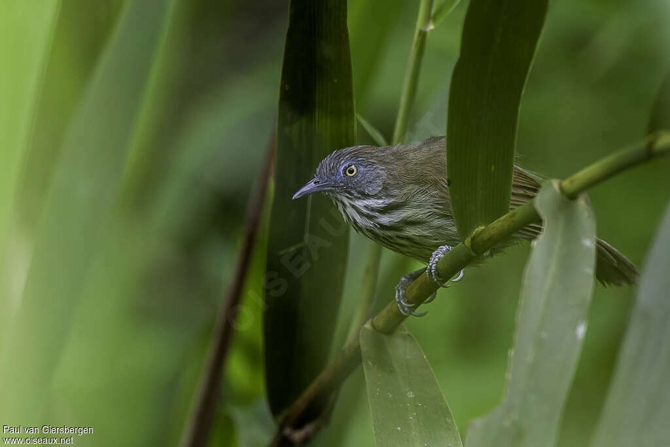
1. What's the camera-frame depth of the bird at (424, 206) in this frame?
0.491 m
